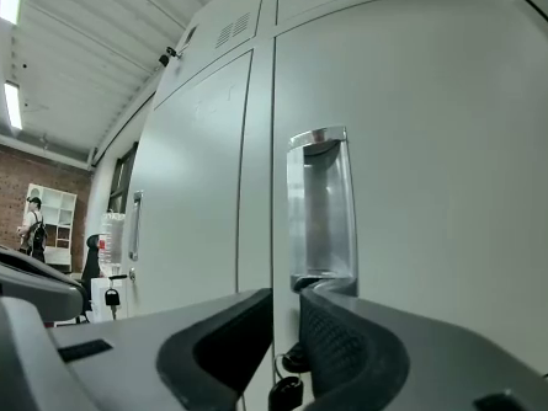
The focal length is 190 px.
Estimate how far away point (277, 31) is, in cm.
17.4
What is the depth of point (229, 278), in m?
0.130
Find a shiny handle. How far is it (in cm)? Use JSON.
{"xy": [320, 208], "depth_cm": 11.0}
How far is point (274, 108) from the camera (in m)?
0.146
